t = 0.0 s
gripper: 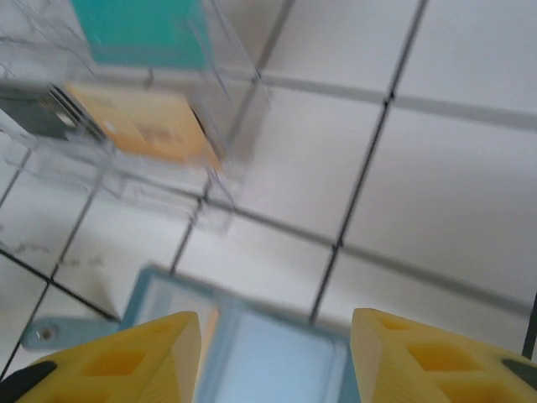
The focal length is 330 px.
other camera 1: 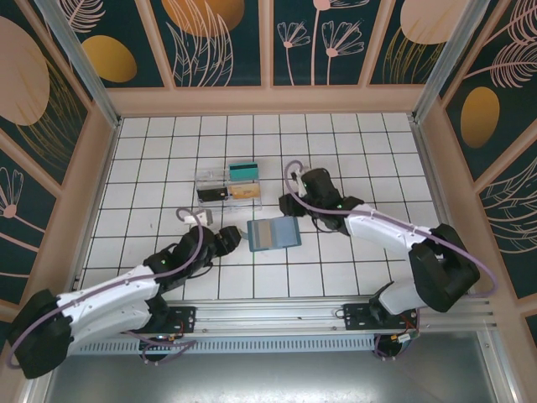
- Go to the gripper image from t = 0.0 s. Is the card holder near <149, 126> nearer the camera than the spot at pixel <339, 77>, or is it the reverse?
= card holder near <149, 126>
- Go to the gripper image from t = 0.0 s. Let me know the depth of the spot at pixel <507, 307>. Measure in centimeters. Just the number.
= 16.1
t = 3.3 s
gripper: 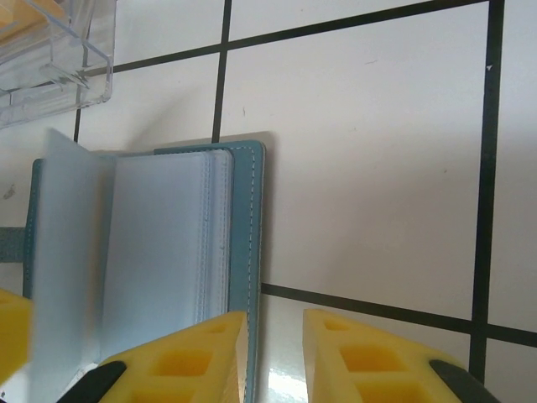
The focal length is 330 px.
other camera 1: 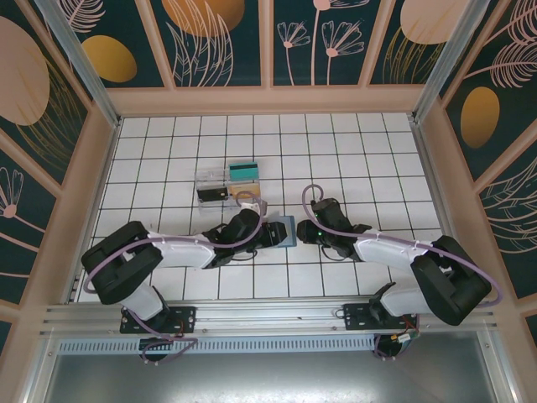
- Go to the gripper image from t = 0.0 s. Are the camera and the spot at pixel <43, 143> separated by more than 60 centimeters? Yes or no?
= no
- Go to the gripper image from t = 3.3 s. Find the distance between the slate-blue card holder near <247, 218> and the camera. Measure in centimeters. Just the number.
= 12.1
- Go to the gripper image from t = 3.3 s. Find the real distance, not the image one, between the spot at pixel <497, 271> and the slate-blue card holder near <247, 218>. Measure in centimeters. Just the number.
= 7.9
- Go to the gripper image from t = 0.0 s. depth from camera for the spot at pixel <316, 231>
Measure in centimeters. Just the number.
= 20.2
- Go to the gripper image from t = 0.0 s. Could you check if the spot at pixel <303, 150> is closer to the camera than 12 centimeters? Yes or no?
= no
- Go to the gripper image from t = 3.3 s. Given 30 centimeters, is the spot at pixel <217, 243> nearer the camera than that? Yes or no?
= yes
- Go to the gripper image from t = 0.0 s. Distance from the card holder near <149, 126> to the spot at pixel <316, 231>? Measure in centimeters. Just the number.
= 11.7
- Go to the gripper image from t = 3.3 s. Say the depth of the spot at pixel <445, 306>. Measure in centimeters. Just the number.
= 9.9
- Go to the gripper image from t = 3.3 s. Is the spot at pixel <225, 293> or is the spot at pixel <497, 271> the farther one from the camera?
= spot at pixel <225, 293>
